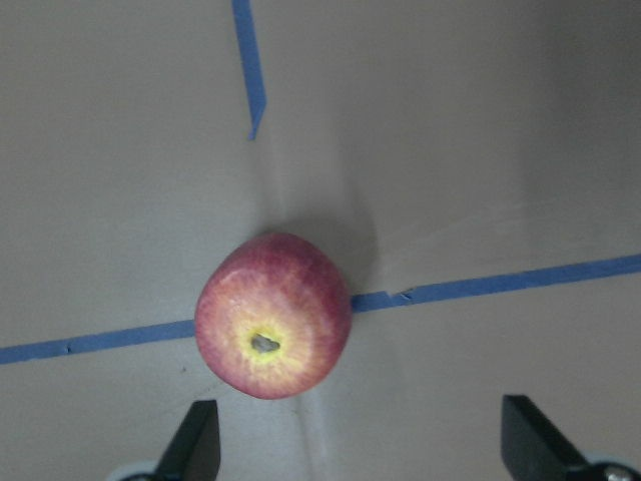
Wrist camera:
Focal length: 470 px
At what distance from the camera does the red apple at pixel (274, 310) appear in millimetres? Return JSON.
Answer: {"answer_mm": 198}
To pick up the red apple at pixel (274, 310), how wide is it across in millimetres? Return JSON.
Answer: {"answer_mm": 67}
